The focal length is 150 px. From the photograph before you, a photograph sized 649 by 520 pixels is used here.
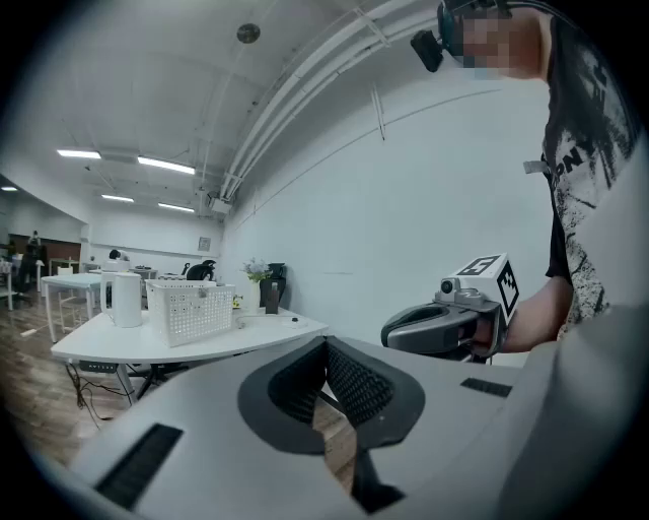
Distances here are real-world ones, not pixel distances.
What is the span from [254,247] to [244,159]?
1630 millimetres

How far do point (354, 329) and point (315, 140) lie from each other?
1.961 metres

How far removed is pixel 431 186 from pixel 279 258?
1.631 meters

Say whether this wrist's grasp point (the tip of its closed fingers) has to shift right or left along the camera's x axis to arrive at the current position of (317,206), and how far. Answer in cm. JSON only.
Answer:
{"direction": "left", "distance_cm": 6.9}

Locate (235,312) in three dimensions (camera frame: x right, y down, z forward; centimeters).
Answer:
(-59.9, 34.3, 92.7)

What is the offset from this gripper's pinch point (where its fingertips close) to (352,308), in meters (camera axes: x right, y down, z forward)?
(0.182, 0.266, 0.903)

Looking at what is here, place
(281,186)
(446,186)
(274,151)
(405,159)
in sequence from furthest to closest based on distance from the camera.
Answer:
1. (274,151)
2. (281,186)
3. (405,159)
4. (446,186)

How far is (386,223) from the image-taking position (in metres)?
0.883

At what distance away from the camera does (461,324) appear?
0.402ft

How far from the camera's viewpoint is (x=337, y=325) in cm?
109.2

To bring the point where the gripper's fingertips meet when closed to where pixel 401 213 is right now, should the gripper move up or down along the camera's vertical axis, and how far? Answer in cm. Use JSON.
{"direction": "up", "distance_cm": 33.3}

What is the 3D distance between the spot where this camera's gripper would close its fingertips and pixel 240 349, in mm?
572

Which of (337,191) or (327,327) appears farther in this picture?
(337,191)

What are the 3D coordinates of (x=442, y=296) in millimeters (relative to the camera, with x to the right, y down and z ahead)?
(172, 50, 189)

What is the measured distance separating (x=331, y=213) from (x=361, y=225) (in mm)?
334

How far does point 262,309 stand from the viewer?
3.572 feet

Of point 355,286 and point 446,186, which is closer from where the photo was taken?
point 446,186

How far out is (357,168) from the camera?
1.064 m

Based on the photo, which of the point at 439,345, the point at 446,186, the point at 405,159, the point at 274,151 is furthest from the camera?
the point at 274,151

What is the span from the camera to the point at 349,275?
1.060m

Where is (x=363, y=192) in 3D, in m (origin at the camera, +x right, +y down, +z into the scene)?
(0.277, -0.492, 1.020)

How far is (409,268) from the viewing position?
2.540ft

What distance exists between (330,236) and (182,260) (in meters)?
6.108

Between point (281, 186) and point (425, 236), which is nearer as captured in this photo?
point (425, 236)

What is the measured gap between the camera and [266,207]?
7.485ft

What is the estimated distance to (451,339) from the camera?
0.122 meters

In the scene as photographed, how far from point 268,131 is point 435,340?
2326mm
